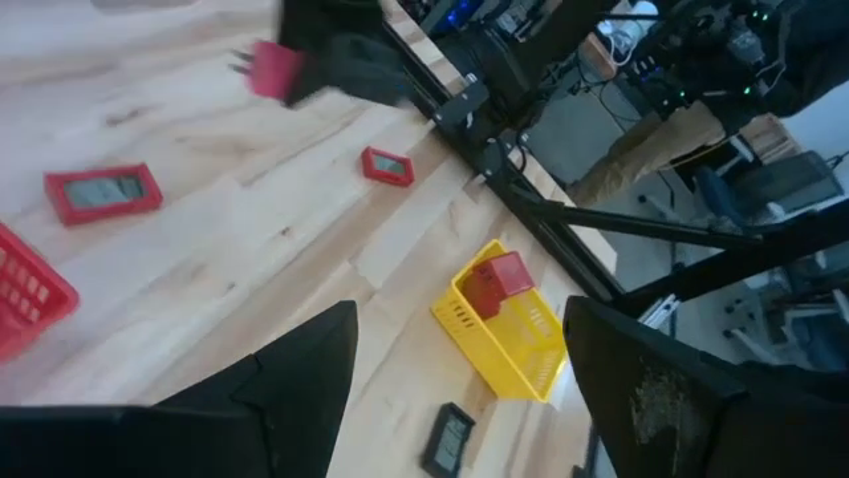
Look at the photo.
<question>The yellow bin located at (502, 352) — how much sideways and how much up or down to line up?
A: left by 6.2 cm; down by 18.9 cm
B: left by 6.2 cm; up by 18.9 cm
C: right by 6.2 cm; up by 18.9 cm
D: right by 6.2 cm; down by 18.9 cm</question>
<answer>D</answer>
<question>After going 20 cm forward, am I still short of the red basket located at (40, 299)?
A: No
B: Yes</question>
<answer>A</answer>
<question>Along the gripper's forward direction, how far do the fingertips have left to the yellow bin located at (502, 352)?
A: 13.2 cm
B: 52.3 cm
C: 26.3 cm</question>
<answer>C</answer>
<question>Horizontal alignment with the red basket located at (40, 299) requires moving which way, left or right?
A: left
B: right</question>
<answer>A</answer>
